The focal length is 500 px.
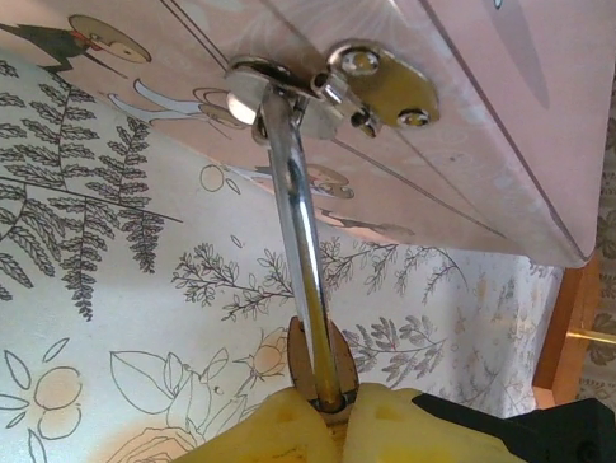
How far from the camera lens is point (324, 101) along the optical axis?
75mm

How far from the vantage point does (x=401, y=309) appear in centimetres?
24.2

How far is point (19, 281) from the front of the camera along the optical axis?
0.109m

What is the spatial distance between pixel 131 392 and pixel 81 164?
6.0 centimetres

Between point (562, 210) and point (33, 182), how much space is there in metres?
0.119

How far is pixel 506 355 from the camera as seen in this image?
1.250ft

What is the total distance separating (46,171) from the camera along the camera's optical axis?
0.365 ft

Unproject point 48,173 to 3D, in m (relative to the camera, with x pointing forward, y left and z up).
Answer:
(0.112, 0.057, 0.013)

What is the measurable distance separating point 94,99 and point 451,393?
26.4 cm

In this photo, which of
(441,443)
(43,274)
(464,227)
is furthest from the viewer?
(464,227)

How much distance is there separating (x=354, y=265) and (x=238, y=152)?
94 mm

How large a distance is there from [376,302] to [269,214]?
0.266 feet

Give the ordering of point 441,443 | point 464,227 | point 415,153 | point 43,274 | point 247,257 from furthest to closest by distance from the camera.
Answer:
point 247,257 > point 464,227 > point 43,274 > point 415,153 > point 441,443

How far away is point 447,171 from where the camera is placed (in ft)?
0.317

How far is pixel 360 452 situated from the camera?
2.68 inches

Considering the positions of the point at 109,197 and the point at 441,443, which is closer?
the point at 441,443

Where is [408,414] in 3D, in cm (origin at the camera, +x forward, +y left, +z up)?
(7.9, -1.6, -3.0)

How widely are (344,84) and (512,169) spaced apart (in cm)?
3.9

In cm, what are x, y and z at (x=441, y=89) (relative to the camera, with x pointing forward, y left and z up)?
(6.8, -1.9, 2.0)

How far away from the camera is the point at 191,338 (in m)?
0.145

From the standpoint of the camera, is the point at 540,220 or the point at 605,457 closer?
the point at 540,220

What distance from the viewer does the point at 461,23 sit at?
0.064 meters

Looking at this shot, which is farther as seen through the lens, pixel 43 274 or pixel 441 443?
pixel 43 274
